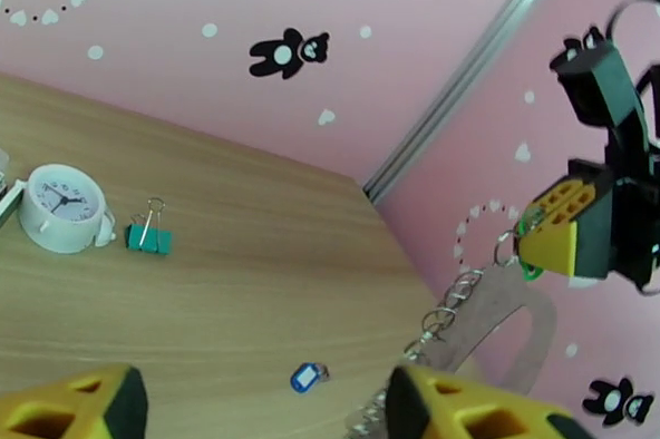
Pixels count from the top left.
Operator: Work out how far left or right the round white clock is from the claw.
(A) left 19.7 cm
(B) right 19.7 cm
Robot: A
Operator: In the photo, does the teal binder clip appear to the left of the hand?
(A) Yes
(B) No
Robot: A
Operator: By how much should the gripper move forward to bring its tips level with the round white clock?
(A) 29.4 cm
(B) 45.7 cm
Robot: A
